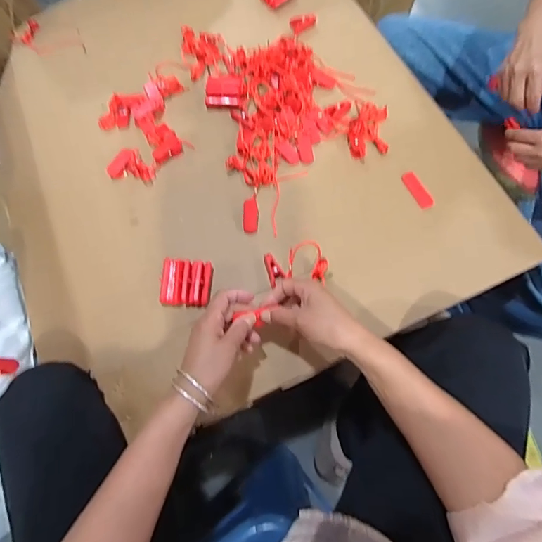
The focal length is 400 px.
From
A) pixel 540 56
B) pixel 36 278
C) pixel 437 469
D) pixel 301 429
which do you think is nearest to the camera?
pixel 437 469

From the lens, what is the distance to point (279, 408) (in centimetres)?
90.8

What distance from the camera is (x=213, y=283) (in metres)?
0.56

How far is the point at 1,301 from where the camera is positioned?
0.62m

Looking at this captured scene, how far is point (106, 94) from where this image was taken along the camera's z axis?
64.4 cm

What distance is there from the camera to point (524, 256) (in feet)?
1.94

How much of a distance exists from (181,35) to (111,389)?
60.7 centimetres

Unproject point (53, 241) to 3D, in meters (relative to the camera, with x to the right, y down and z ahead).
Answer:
(-0.332, -0.049, 0.584)

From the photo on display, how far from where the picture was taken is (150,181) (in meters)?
0.60

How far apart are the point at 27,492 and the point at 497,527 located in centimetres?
46.5

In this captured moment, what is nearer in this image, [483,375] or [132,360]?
[483,375]

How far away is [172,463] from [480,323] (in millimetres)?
358

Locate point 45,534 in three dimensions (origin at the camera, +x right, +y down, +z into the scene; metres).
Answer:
(-0.245, 0.277, 0.460)

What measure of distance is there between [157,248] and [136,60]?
366 mm

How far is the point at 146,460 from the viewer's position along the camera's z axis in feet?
1.25

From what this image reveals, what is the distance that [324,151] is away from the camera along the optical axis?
0.62 meters

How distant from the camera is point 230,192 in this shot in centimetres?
59.5

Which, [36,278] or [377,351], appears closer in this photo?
[377,351]

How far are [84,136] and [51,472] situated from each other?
479mm

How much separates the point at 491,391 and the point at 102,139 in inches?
25.43

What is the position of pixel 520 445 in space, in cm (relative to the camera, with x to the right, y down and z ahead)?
(25.6, 17.4, 45.8)

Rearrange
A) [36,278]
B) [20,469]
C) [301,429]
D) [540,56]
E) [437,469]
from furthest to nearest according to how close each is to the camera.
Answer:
[301,429] > [36,278] > [540,56] > [20,469] > [437,469]
